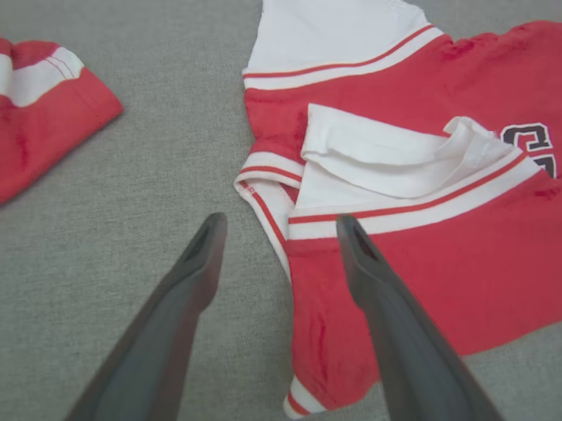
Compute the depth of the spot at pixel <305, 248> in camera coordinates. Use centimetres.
About 15.2 cm.
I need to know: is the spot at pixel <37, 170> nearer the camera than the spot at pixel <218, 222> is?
No.
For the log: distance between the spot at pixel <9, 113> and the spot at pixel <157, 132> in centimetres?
About 9.4 cm.
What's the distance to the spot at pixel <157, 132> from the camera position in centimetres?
About 18.9 cm.
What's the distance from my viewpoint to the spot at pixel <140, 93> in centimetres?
About 20.1 cm.
